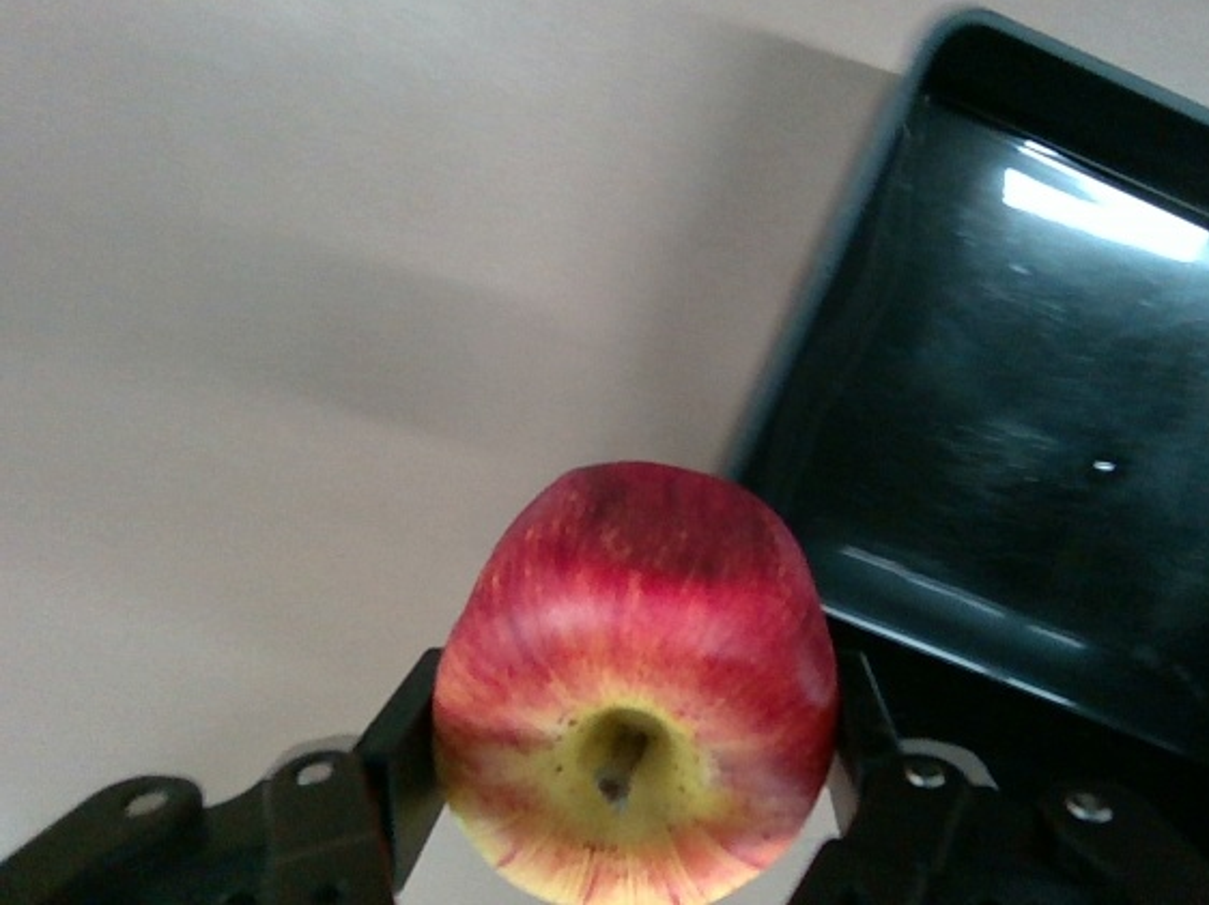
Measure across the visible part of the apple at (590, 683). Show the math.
Physical size ≈ 6.3 cm
Endpoints: (435, 683), (835, 683)
Size in the image = 835 - 435 = 400 px
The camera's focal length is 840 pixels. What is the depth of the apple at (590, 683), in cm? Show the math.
Distance = focal length · physical size / size in the image = 840 · 6.3 / 400 = 13.2 cm
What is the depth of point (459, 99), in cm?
32.9
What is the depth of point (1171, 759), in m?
0.383
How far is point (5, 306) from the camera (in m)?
0.370
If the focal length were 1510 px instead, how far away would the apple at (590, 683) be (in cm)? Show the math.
Distance = focal length · physical size / size in the image = 1510 · 6.3 / 400 = 23.8 cm
